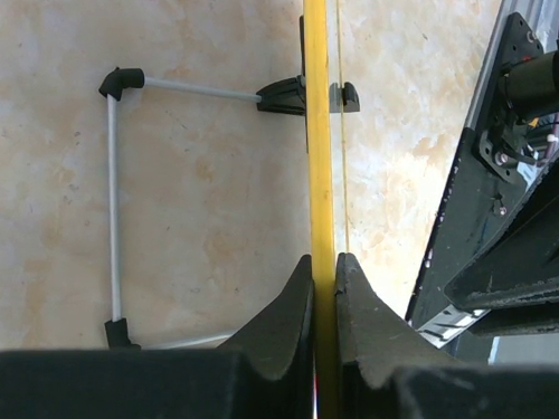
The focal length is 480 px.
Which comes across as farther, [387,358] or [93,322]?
[93,322]

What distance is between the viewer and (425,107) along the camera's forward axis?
43.0cm

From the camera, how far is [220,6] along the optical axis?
0.317 m

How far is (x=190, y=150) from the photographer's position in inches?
11.73

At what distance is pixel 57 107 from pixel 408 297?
0.291 meters

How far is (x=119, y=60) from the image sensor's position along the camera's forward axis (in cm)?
27.8

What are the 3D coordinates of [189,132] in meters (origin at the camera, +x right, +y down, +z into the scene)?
(-0.053, -0.047, 0.298)

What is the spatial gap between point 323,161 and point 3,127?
191mm

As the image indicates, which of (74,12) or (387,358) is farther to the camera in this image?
(74,12)

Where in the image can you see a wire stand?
(115, 192)

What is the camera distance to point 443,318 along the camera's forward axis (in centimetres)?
17.7

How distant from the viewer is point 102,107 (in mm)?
271

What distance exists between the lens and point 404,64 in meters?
0.418

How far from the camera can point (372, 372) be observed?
0.065m

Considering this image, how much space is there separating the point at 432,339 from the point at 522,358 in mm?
379

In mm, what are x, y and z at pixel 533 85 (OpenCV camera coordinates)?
(254, -124, 456)

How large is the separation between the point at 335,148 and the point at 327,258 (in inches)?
9.94

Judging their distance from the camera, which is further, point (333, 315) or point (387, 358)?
point (333, 315)
